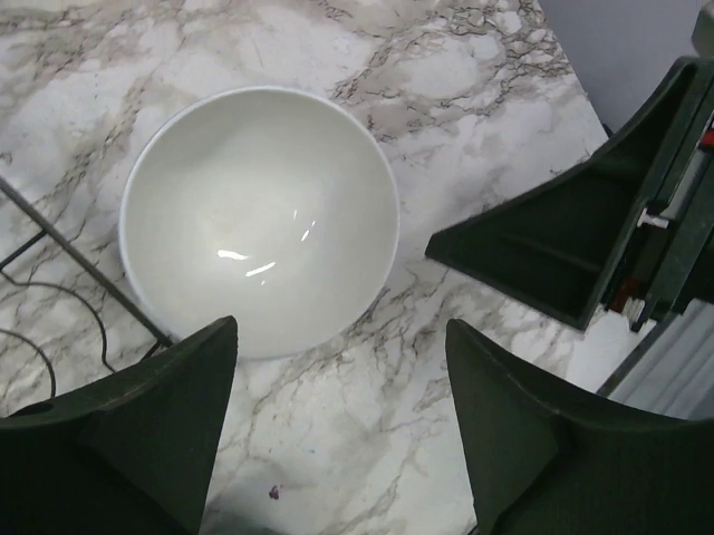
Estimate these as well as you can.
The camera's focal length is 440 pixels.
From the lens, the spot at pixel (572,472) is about 62 millimetres away.
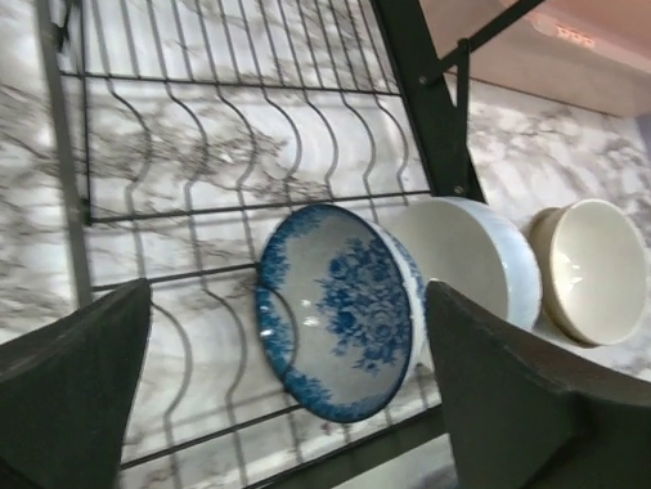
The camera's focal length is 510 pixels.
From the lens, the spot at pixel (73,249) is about 283 millimetres away.
